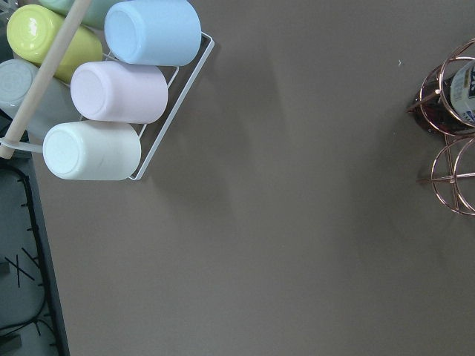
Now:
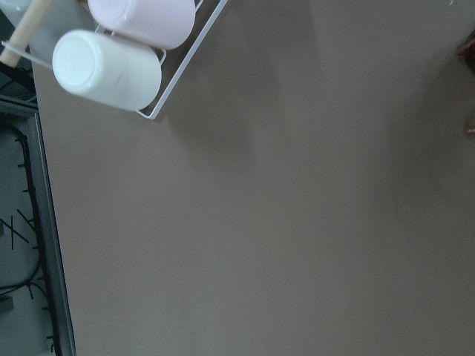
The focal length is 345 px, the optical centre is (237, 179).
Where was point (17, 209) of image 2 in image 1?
[22, 248]
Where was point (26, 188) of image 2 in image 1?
[30, 226]
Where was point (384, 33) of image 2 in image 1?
[341, 94]
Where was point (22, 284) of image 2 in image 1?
[29, 321]
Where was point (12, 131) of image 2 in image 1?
[14, 172]
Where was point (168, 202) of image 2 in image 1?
[156, 254]
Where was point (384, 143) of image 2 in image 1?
[347, 193]
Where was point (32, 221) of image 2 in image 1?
[36, 259]
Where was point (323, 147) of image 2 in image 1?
[293, 199]
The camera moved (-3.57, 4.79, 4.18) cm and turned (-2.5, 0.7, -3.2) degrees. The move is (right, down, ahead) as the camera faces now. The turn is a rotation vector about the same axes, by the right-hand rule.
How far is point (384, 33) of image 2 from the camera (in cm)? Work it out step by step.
In image 1: (341, 94)
Lens distortion: small
With the camera's turn undone = (341, 94) rotated by (2.5, -0.7, 3.2) degrees = (343, 84)
Disparity in y = 84 - 33 = 51 px
Pixels from centre = 84 - 179 = -95 px
Depth = (focal length * move down - pixels from centre * move ahead) / disparity = (345 * 4.79 - (-95) * 4.18) / 51 = (1652.55 - (-397.1)) / 51 = 2049.65 / 51 = 40.2 cm
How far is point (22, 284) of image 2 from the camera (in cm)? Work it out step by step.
In image 1: (29, 321)
Lens distortion: small
With the camera's turn undone = (29, 321) rotated by (2.5, -0.7, 3.2) degrees = (19, 293)
Disparity in y = 293 - 284 = 9 px, too small to triangulate
Estimated depth ≈ 126.8 cm
